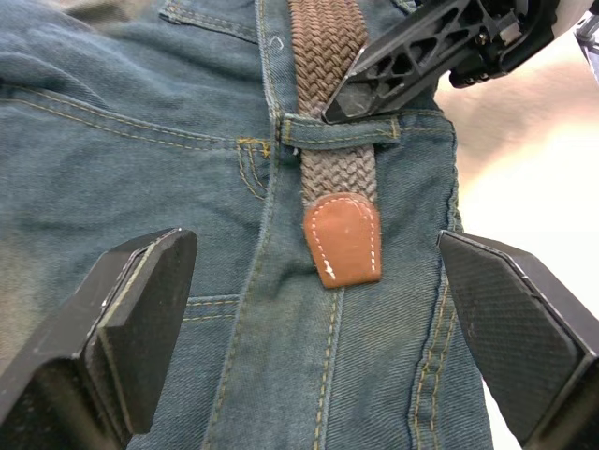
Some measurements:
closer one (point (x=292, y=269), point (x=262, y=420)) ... Point (x=262, y=420).
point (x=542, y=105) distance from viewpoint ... 26.8 cm.
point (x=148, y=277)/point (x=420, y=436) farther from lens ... Point (x=420, y=436).
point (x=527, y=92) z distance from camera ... 27.4 cm.
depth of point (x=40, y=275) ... 13.9 cm.
